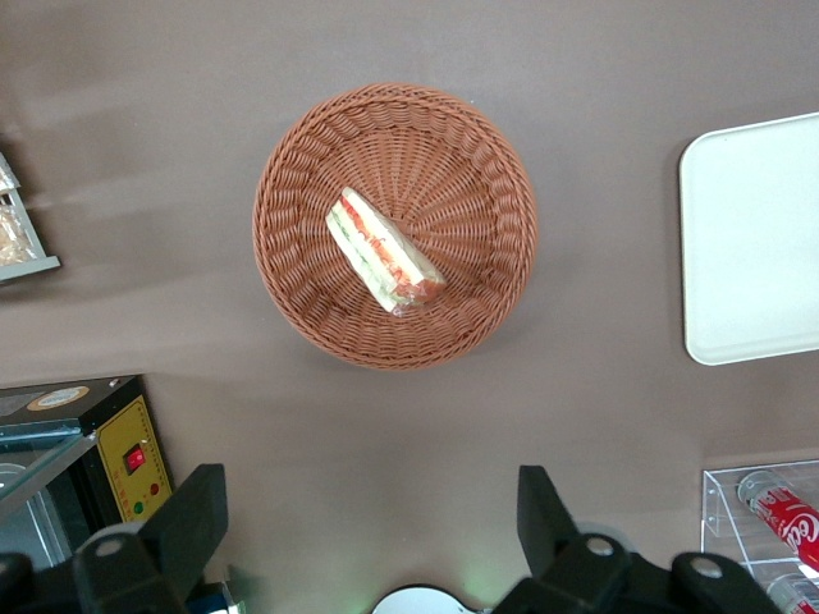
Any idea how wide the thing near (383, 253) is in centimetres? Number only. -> 5.8
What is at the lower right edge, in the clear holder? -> Red Coca-Cola cans or bottles
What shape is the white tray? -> Rectangular with rounded corners
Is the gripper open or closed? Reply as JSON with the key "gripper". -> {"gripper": "open"}
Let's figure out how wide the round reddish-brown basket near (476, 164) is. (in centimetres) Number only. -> 29.1
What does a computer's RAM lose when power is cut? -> Its stored data
